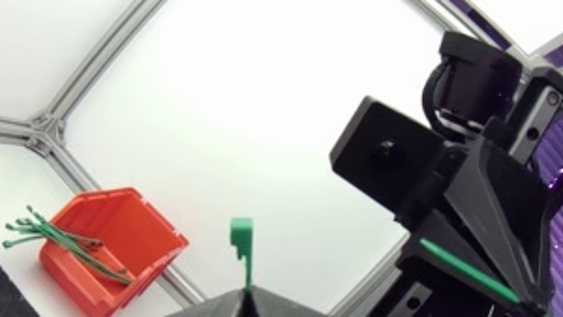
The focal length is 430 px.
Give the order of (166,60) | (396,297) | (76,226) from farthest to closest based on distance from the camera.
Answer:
(166,60) > (76,226) > (396,297)

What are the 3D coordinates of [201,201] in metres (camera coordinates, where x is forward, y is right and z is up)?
(0.817, -0.155, -0.084)

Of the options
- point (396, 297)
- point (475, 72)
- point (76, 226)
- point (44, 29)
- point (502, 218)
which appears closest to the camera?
point (502, 218)

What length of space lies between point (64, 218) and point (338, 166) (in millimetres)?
444

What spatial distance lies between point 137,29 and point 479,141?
0.819 metres

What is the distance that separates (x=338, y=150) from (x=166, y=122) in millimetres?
672

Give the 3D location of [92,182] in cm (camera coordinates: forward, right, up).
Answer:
(81.9, -38.9, -4.8)

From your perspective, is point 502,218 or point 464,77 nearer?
point 502,218

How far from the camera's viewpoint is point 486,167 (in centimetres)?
16.0

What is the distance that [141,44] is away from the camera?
2.769 ft

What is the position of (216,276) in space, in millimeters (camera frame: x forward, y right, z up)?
(806, -126, -232)

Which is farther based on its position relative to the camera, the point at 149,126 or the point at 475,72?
the point at 149,126

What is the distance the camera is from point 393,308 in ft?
0.660

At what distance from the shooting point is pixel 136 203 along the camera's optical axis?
0.696 metres

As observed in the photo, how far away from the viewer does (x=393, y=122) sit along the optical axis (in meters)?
0.206

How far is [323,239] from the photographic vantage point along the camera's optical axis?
794 millimetres

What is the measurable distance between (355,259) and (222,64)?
46.0 cm

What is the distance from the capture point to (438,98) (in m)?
0.262

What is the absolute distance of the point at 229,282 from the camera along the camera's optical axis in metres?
0.804

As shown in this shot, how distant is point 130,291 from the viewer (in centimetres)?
49.6

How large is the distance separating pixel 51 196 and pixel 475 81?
28.71 inches

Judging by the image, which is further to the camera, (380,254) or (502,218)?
(380,254)

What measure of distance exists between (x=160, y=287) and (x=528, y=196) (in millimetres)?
724
